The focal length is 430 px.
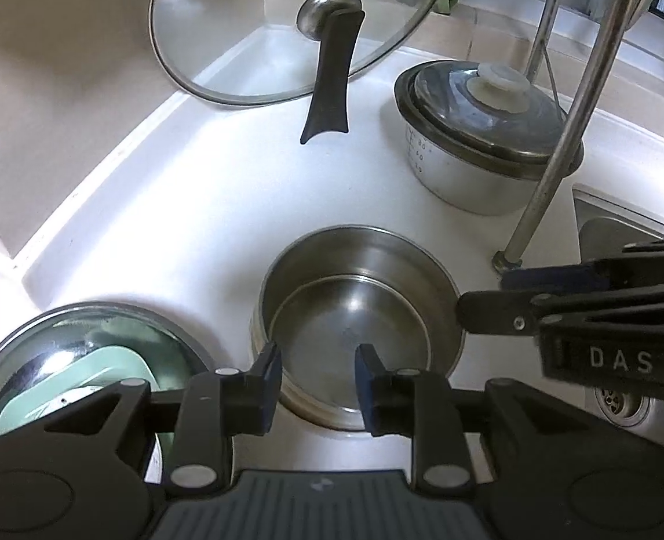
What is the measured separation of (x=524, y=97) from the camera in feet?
1.201

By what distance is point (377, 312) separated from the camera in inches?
10.99

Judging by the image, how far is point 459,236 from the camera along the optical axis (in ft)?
1.298

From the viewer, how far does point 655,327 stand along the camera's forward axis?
8.4 centimetres

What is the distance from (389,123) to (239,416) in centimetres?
46.2

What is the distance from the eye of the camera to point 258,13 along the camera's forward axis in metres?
0.514

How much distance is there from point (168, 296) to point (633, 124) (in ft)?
1.995

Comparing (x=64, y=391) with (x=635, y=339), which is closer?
(x=635, y=339)

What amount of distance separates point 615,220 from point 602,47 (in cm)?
33.8

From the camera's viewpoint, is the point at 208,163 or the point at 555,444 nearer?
the point at 555,444

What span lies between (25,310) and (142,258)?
119 mm

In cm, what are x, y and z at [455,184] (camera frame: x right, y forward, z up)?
(11.5, 38.7, 7.9)

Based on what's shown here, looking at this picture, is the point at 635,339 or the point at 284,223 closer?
the point at 635,339

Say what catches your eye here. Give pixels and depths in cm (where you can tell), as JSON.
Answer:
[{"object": "covered pot", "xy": [488, 135], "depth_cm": 34.1}, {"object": "wider steel bowl", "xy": [42, 344], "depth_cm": 26.5}, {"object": "pale green dish", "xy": [112, 373]}, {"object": "steel rack pole", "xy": [557, 152], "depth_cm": 27.3}, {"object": "sink", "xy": [621, 402]}]

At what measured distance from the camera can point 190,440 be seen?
0.072 m

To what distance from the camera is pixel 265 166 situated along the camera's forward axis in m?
0.434

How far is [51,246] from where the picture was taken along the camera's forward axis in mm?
292

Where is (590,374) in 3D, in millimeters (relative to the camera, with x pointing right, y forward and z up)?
(73, 105, -30)
